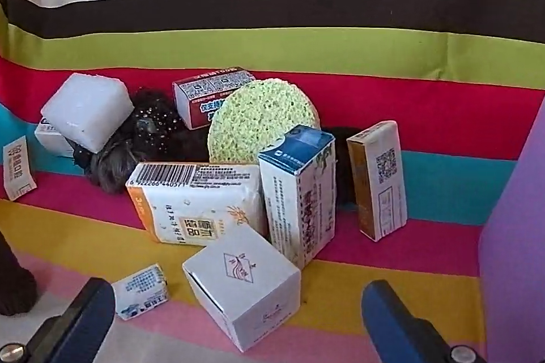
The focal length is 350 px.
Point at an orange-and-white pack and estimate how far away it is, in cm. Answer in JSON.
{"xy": [197, 200], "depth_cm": 17.2}
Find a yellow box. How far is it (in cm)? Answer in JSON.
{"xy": [378, 180], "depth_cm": 17.4}
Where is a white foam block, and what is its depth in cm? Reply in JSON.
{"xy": [86, 109], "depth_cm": 20.7}
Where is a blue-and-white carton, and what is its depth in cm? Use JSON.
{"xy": [299, 194], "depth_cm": 14.8}
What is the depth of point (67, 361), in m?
0.071
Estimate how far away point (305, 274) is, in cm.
18.5
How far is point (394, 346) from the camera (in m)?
0.082
